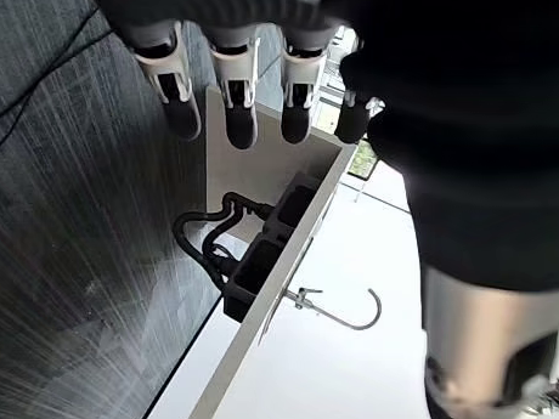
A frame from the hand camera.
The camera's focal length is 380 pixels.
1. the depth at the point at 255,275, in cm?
127.5 cm.
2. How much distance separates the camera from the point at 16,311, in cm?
116.8 cm.
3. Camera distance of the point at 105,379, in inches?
79.5 in.
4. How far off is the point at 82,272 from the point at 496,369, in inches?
61.0 in.
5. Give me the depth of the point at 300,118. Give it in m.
0.182 m.
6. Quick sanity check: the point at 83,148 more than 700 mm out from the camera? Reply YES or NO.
YES.
